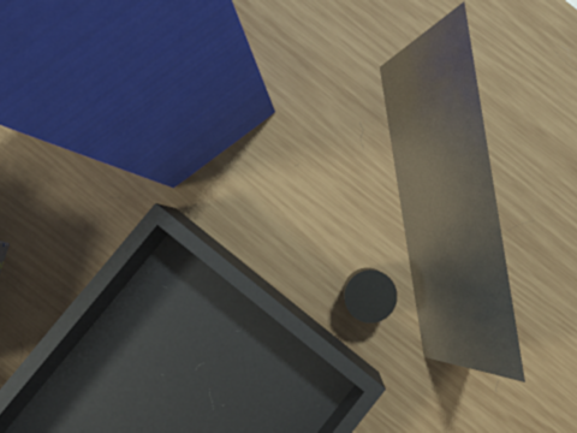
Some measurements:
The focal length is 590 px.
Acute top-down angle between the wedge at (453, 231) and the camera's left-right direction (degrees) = 82
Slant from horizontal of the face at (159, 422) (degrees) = 0
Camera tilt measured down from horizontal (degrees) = 85
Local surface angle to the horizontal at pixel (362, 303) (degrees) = 0
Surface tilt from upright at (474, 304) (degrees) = 20
